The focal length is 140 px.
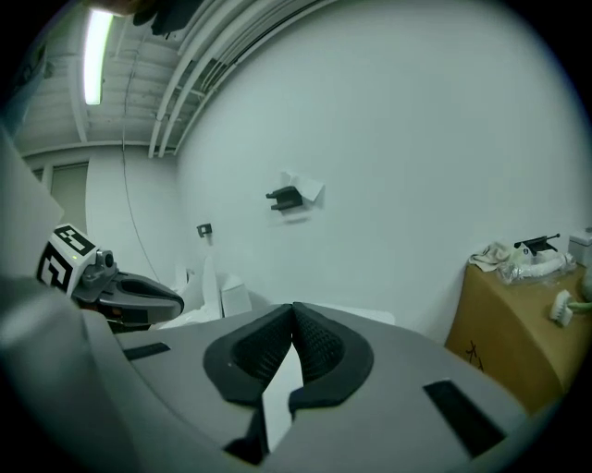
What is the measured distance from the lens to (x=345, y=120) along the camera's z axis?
0.506m

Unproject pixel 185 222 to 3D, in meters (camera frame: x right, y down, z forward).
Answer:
(-1.639, -0.188, 1.810)

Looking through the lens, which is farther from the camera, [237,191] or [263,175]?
[237,191]

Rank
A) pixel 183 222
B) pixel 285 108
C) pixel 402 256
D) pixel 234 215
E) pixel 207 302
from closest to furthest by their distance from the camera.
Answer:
pixel 402 256 < pixel 285 108 < pixel 207 302 < pixel 234 215 < pixel 183 222

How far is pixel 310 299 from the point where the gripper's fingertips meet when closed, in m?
0.762

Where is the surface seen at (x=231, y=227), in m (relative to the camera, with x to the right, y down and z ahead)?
(-0.513, -0.057, 1.100)

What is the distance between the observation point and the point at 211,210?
1.256 meters

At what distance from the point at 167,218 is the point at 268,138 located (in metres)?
2.095

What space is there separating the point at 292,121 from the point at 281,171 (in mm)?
297

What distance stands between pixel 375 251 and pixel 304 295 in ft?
1.568

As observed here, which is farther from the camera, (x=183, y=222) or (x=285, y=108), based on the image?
(x=183, y=222)

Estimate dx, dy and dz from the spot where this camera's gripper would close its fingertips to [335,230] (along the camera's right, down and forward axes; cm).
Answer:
(19.9, -7.2, 53.1)

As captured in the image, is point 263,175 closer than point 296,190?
No

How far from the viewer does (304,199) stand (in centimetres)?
69.7

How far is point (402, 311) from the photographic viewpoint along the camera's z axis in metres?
0.501

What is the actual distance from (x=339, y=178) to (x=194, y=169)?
170.4 centimetres

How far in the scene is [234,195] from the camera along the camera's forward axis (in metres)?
1.011

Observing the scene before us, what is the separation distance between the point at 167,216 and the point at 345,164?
2499mm

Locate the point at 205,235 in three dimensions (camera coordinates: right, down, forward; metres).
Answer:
(-0.987, 0.006, 1.423)

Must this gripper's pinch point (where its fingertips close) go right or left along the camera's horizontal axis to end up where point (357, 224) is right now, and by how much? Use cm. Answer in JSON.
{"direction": "right", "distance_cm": 28.2}

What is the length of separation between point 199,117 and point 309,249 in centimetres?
204.0

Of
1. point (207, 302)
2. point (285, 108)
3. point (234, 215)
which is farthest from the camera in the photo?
point (234, 215)

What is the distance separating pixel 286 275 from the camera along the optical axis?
0.856m

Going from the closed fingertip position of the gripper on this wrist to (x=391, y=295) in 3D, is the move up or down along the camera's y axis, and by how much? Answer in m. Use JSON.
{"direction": "down", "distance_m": 0.219}

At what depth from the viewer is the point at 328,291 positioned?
0.708 meters

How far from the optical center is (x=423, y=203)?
1.358 ft

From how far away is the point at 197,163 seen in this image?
1334 millimetres
